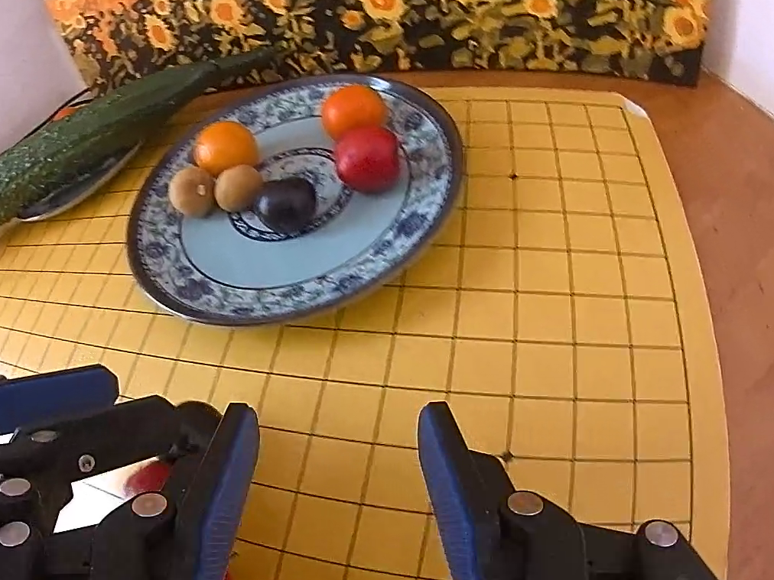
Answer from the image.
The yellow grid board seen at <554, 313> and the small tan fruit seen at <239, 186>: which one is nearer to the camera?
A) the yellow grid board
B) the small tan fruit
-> A
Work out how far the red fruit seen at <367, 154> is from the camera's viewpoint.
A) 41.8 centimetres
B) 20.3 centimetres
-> B
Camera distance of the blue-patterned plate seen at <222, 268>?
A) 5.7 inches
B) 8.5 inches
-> B
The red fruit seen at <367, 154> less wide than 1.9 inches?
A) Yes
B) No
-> A
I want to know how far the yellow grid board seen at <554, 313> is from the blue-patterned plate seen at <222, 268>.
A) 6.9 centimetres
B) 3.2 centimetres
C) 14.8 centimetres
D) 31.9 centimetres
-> C
